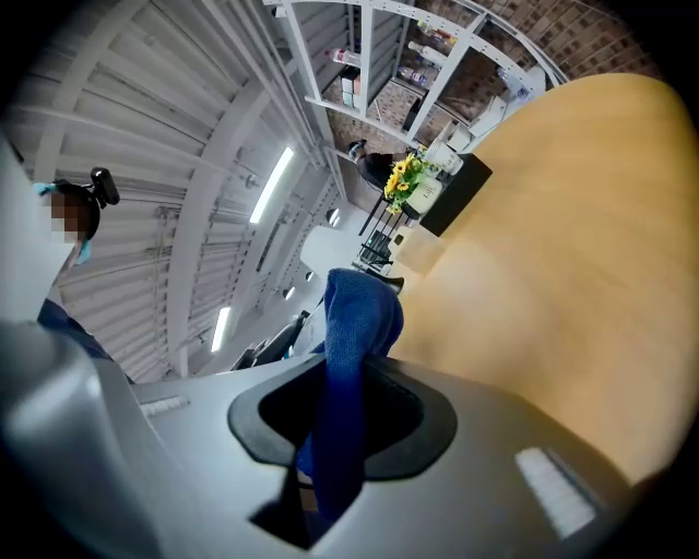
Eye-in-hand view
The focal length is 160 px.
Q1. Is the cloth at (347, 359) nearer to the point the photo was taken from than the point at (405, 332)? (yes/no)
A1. yes

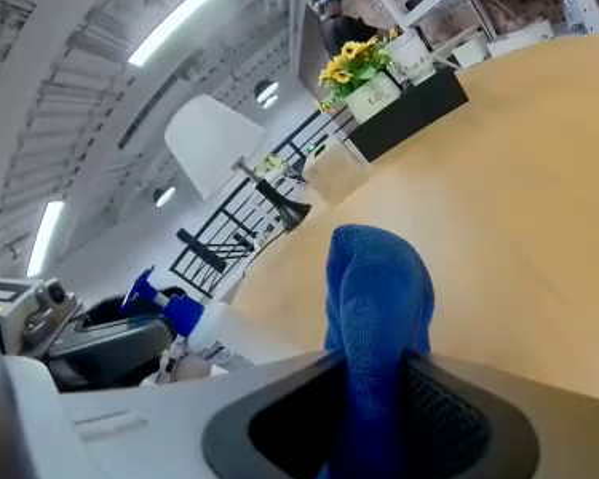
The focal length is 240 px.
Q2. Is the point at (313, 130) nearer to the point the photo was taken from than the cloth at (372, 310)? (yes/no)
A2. no

